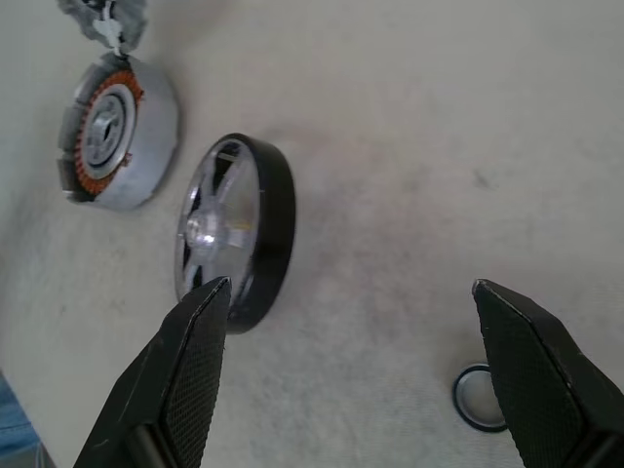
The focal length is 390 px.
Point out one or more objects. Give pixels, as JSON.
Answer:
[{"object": "tiny ring", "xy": [479, 398]}]

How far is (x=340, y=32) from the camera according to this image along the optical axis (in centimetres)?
17.2

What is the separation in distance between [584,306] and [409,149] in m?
0.076

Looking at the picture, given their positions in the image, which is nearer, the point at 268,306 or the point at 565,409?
the point at 565,409

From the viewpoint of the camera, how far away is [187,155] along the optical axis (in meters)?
0.219

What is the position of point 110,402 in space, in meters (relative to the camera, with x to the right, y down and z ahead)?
(-0.033, 0.029, 0.063)

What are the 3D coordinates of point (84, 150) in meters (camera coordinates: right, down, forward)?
(-0.148, -0.053, 0.254)

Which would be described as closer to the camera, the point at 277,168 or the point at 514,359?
the point at 514,359

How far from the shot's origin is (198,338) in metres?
0.078

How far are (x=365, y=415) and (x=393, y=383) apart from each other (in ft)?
0.056

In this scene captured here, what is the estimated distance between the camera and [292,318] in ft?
0.532

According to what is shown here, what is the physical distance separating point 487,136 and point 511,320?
0.234ft

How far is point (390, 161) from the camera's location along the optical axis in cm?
14.9

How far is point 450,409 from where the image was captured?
0.392 feet

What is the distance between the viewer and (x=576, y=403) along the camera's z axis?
6.2cm

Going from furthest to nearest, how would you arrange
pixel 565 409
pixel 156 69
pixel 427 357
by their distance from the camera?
pixel 156 69 → pixel 427 357 → pixel 565 409

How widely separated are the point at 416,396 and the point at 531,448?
2.20 inches

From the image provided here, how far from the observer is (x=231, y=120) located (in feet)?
0.660
